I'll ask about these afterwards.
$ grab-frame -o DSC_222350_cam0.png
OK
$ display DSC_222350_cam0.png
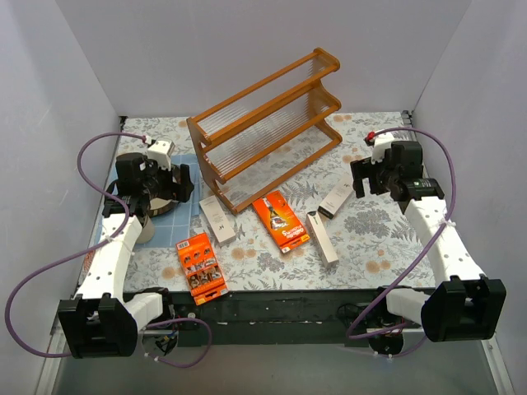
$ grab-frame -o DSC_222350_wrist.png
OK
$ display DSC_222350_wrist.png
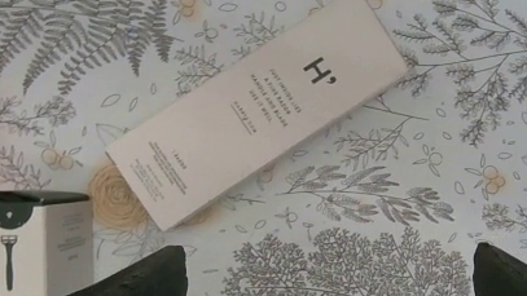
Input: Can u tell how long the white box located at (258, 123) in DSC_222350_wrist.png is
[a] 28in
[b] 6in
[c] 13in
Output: [b]
